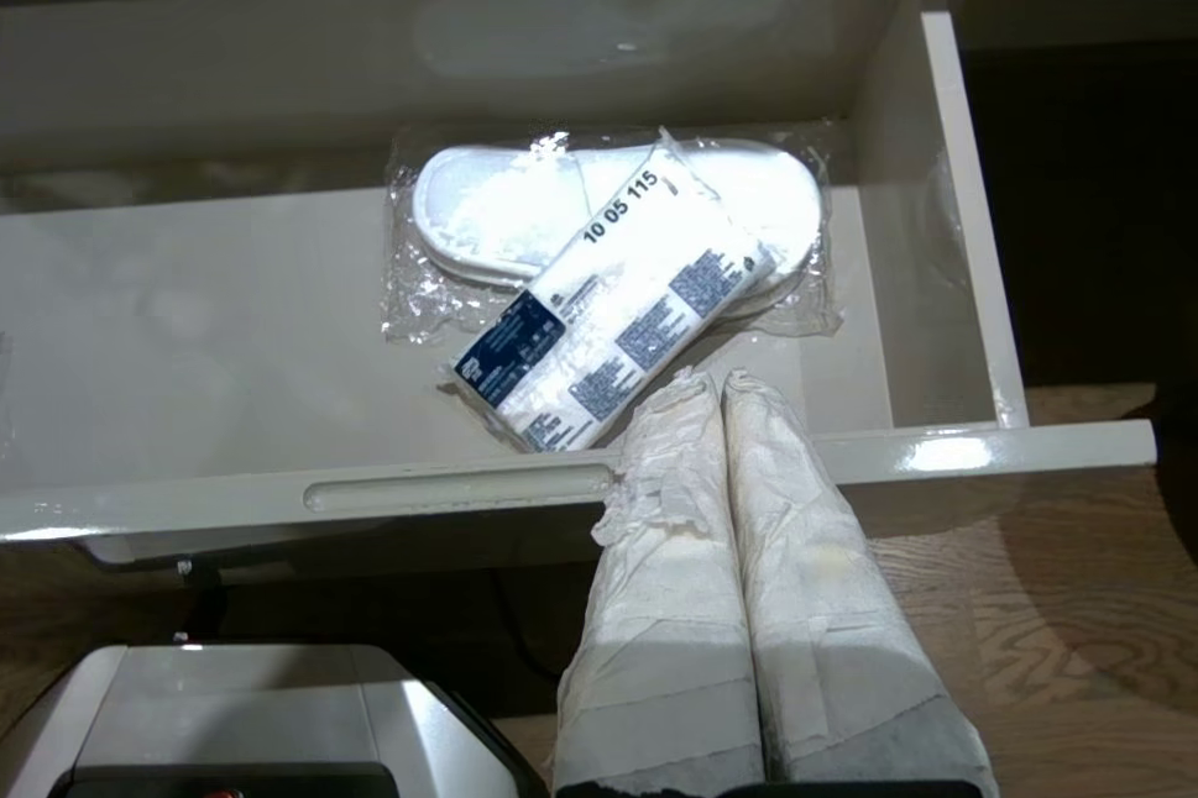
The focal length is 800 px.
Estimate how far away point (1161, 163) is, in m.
1.009
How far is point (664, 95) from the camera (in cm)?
54.0
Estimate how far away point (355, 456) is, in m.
0.532
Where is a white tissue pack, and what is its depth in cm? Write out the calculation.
Position in the image: (660, 261)
Endpoints: (493, 417), (718, 200)
Span in pixels = sqrt((718 - 493)^2 + (417 - 200)^2) = 313 px
Real span ≈ 19.3 cm
Depth = focal length * real span / span in pixels = 800 * 19.3 / 313 = 49.3 cm
